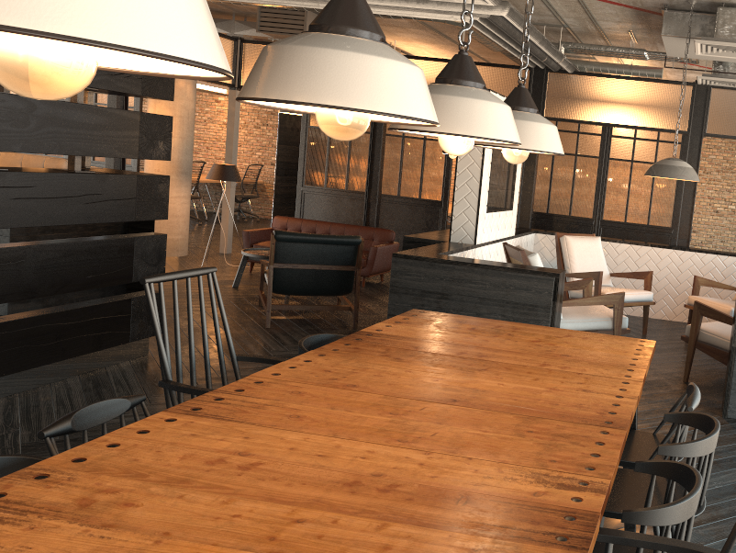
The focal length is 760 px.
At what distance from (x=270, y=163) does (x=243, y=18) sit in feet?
16.1

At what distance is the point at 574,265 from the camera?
732 cm

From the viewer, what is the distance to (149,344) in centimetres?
610

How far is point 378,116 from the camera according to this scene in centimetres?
168

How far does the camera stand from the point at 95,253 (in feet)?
17.0

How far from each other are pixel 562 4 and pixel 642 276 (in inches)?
108

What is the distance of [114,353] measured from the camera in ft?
18.1

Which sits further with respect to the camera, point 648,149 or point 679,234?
point 648,149

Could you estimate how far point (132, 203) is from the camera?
5.39 metres

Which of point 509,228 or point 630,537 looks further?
point 509,228

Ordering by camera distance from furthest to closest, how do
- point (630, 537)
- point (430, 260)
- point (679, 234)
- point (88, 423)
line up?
point (679, 234), point (430, 260), point (88, 423), point (630, 537)

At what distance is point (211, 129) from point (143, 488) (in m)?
15.3

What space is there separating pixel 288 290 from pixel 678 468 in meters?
5.13

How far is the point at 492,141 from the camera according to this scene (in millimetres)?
2252

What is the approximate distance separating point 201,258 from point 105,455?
28.2 ft

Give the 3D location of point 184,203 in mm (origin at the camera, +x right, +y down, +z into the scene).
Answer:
(-2091, -887, 10339)

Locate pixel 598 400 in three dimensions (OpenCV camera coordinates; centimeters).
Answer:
(71, 40, 234)

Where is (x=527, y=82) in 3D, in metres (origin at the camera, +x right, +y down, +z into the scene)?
(1.85, -2.35, 9.10)

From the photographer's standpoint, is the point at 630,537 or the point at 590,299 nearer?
the point at 630,537

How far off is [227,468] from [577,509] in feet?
2.48

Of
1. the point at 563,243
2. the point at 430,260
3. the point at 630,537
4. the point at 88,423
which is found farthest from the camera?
the point at 563,243

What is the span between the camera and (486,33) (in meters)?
7.20

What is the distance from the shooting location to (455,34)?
983 cm
